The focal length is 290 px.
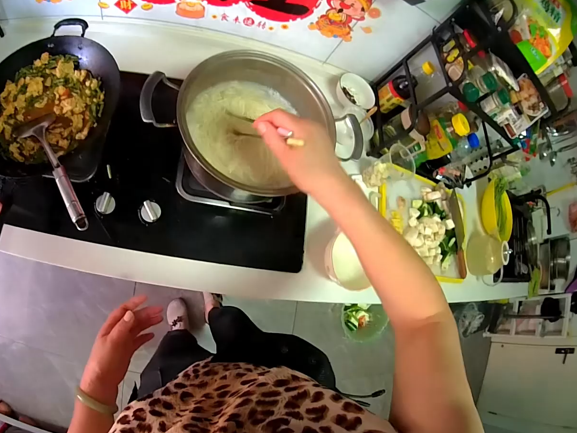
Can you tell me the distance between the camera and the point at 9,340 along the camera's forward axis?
811 millimetres

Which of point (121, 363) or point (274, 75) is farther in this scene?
point (274, 75)

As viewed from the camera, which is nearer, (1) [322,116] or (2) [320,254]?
(1) [322,116]

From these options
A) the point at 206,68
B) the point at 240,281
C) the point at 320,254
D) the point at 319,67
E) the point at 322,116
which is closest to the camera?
the point at 206,68

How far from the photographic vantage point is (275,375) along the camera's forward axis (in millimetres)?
301

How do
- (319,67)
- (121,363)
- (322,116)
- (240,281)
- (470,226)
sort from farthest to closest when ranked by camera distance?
(470,226), (319,67), (240,281), (322,116), (121,363)

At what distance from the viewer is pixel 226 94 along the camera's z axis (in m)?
0.499

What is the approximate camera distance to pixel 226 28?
60.5 cm

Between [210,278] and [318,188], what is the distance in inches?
12.57

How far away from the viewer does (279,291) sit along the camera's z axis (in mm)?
616

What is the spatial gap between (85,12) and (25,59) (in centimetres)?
19.7

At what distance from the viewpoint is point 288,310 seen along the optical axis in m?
1.478

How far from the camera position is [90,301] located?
3.333ft

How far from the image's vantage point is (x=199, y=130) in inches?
18.39

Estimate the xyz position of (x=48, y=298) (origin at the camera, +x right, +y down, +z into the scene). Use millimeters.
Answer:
(-1067, 394, 964)

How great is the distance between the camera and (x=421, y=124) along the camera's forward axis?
68.6 centimetres

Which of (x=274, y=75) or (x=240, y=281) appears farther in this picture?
(x=240, y=281)

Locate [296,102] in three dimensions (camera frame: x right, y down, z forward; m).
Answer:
(0.023, -0.219, 0.544)

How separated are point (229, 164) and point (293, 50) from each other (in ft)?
1.427

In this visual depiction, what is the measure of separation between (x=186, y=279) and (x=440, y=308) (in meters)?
0.445

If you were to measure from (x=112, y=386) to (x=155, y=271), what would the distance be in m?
0.241

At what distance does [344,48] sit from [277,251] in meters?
0.538

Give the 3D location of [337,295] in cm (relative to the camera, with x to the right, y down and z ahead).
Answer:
(11.6, 17.6, 65.0)
